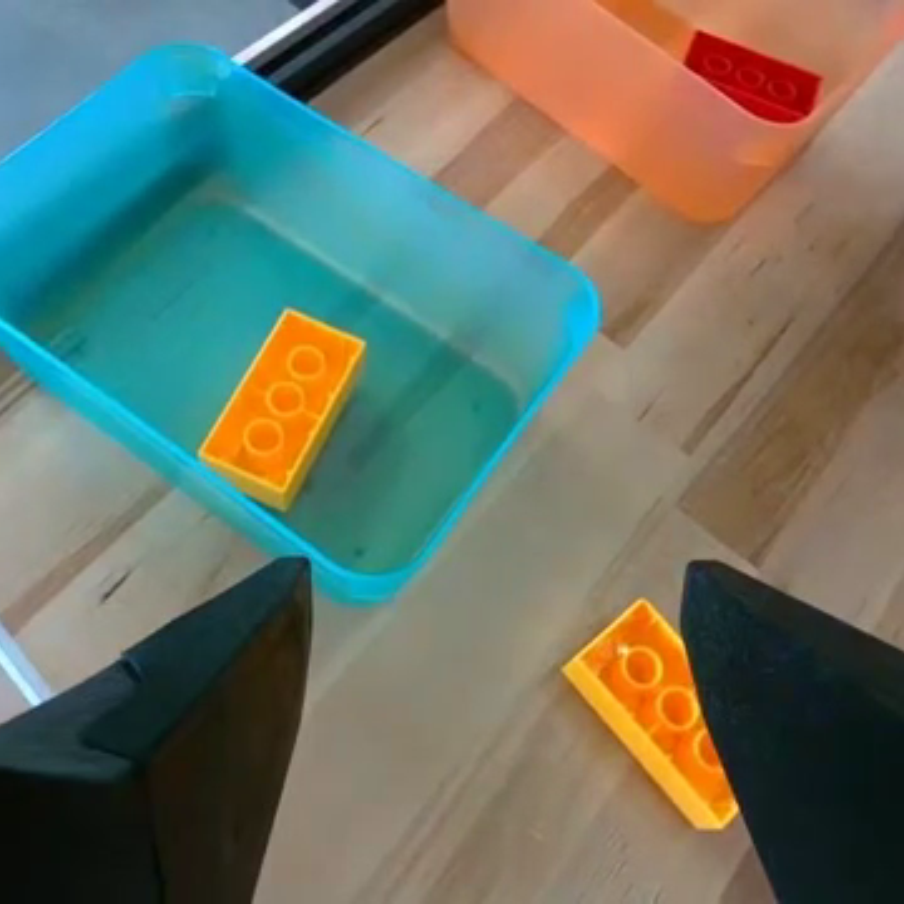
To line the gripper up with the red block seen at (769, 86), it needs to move 5.7 inches to the right.
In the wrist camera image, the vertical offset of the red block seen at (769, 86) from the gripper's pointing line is 3.6 inches up.
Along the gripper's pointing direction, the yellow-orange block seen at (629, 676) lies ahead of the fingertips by 4.7 inches.
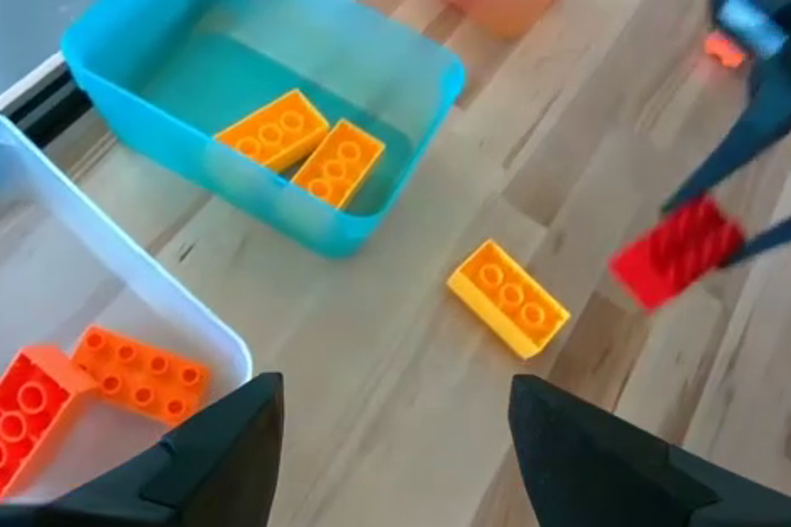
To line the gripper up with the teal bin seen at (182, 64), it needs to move 4.9 inches to the left.
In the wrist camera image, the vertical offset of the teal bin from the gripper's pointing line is 3.3 inches up.
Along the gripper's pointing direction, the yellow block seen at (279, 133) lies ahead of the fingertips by 9.4 inches.
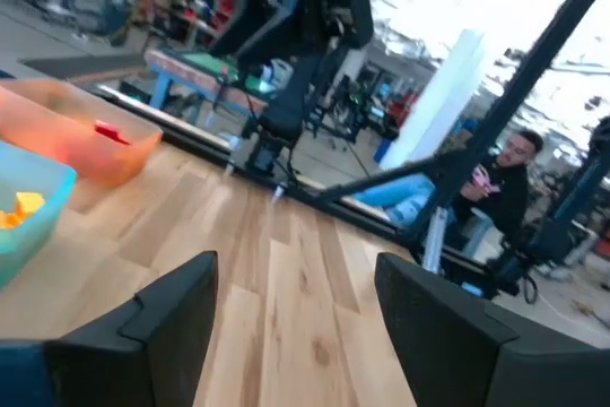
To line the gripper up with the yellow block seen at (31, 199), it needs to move 9.1 inches to the left.
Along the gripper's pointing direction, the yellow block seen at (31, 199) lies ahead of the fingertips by 8.6 inches.
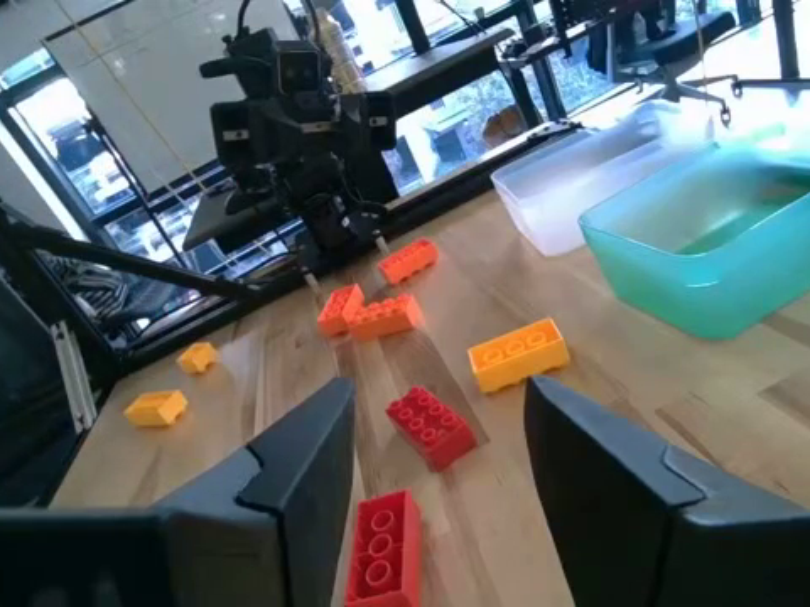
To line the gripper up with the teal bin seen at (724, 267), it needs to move 6.7 inches to the right.
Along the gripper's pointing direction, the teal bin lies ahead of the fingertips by 7.6 inches.
